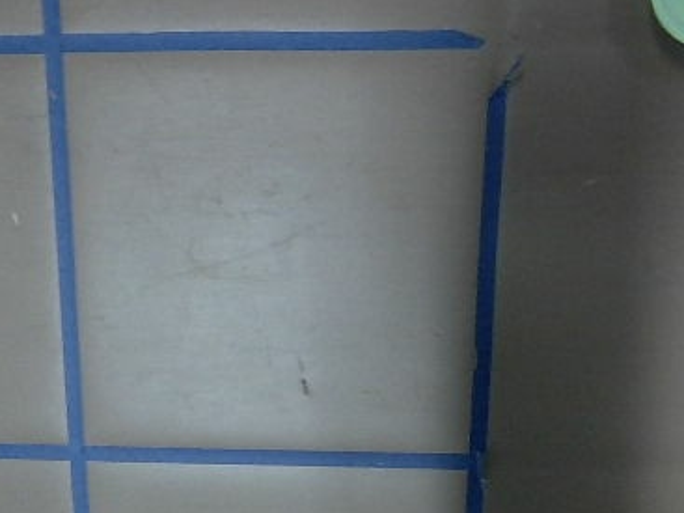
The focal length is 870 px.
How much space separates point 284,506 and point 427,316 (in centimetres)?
14.9

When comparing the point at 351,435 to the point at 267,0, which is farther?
the point at 351,435

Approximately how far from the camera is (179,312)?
0.51 m

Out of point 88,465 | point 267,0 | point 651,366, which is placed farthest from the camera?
point 88,465

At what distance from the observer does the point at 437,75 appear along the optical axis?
1.533 feet

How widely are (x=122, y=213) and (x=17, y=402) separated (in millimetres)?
136

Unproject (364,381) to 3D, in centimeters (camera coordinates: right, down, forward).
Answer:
(1.3, 7.3, 50.7)

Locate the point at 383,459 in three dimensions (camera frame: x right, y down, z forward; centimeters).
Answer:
(2.4, 12.2, 51.7)

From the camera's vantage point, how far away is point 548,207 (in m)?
0.48

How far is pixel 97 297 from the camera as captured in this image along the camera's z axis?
506mm

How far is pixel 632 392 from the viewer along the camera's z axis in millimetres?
499

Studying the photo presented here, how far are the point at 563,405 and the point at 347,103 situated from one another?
0.698 ft

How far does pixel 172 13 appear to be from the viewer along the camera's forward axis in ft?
1.54

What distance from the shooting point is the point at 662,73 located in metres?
0.46

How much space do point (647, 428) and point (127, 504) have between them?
31.6 centimetres

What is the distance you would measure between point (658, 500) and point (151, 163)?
1.163ft

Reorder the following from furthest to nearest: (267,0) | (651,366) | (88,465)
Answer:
(88,465), (651,366), (267,0)

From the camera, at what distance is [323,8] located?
0.46 m

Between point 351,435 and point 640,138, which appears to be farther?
point 351,435

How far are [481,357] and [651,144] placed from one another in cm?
14.9

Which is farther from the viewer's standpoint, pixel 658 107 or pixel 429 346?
pixel 429 346

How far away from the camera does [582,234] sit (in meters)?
0.48

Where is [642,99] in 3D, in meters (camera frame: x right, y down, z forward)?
(0.159, -0.083, 0.464)
